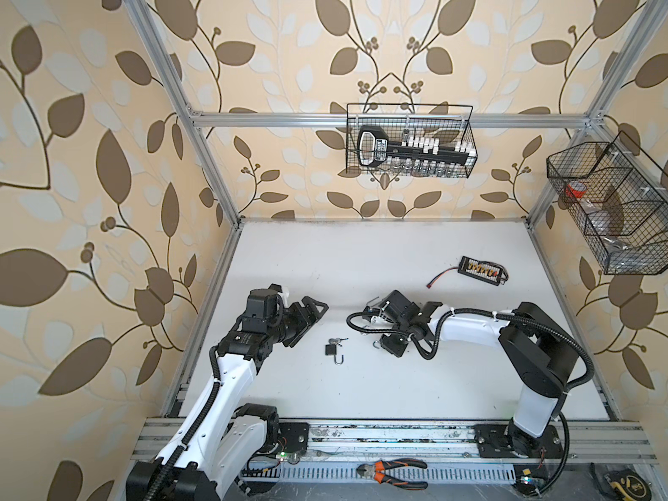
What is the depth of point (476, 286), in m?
1.047
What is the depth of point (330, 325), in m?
0.963
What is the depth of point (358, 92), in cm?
89.1
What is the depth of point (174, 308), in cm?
89.7
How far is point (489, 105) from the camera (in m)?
0.916
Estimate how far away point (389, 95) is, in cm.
89.1
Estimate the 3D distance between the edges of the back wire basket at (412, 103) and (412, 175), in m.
0.219
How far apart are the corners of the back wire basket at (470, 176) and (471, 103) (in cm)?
20.3
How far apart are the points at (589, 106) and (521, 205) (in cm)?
39.3
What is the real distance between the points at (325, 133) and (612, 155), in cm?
80.4
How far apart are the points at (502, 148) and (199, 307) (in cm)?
112.9
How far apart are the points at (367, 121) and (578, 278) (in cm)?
83.2
